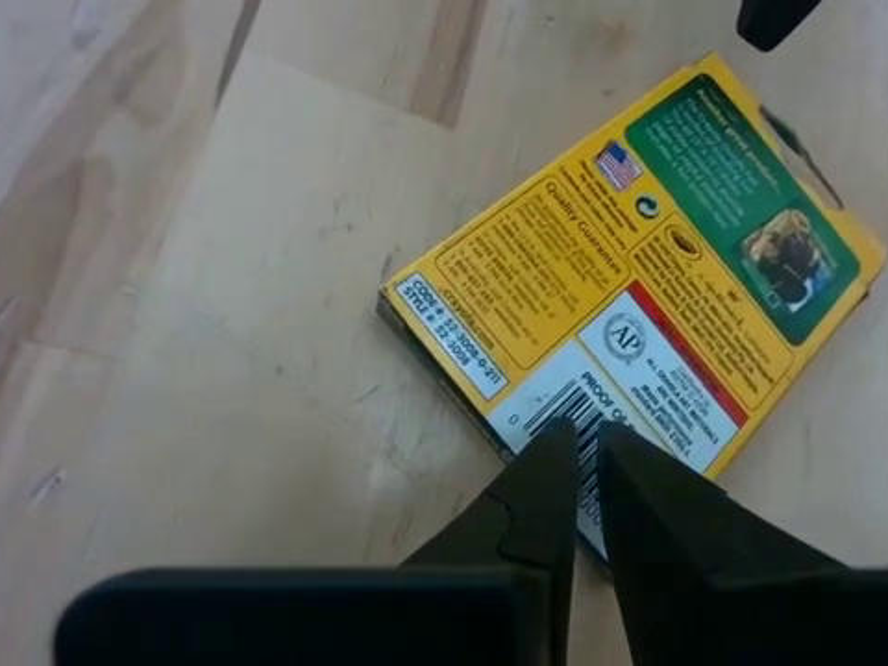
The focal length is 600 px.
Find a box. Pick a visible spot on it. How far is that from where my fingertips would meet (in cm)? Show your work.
Where the fingertips would meet: pixel (586, 442), depth ≈ 11.0 cm
Box: pixel (639, 296), depth ≈ 12.3 cm
Forward = object depth − fingertip depth = 12.3 − 11.0 = 1.3 cm
Right of the fingertips ≈ 1.2 cm
Down from the fingertips ≈ -2.7 cm
Distance = √(forward² + right² + down²) = √(1.3² + 1.2² + (-2.7)²) = 3.2 cm
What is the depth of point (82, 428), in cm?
9.1
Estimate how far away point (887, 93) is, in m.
0.19
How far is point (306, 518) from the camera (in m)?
0.10
